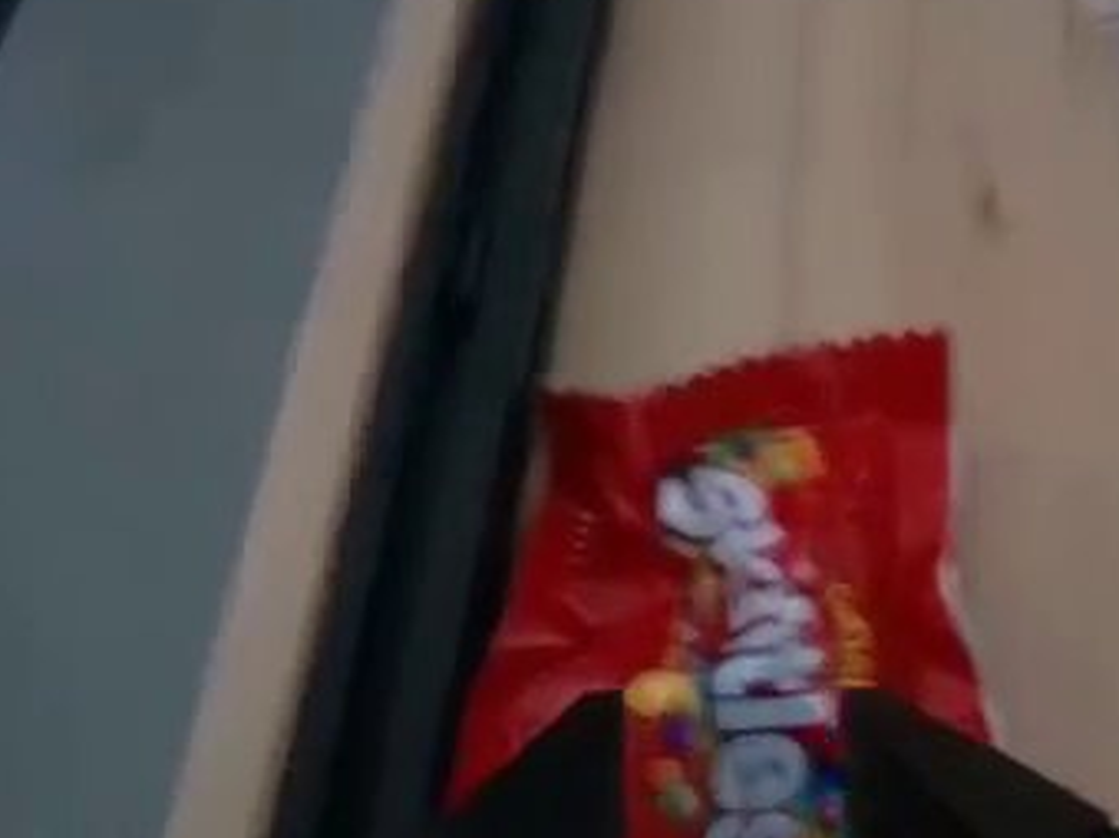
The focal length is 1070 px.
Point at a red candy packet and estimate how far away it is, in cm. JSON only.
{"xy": [727, 582], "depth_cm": 12.9}
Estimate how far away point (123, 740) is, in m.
0.974
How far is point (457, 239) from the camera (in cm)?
15.1
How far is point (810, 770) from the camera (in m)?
0.125
